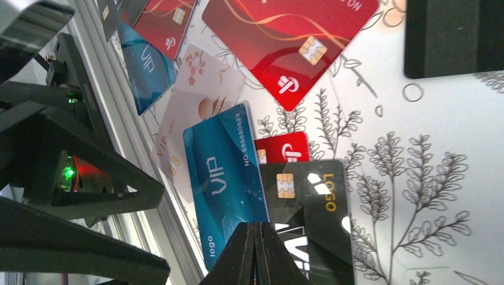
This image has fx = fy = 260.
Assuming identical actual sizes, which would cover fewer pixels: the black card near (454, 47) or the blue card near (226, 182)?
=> the blue card
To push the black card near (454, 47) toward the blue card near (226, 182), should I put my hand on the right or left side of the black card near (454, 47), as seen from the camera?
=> right
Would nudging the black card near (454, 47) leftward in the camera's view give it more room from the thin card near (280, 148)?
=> no
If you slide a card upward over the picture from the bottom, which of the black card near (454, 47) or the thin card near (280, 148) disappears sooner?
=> the thin card
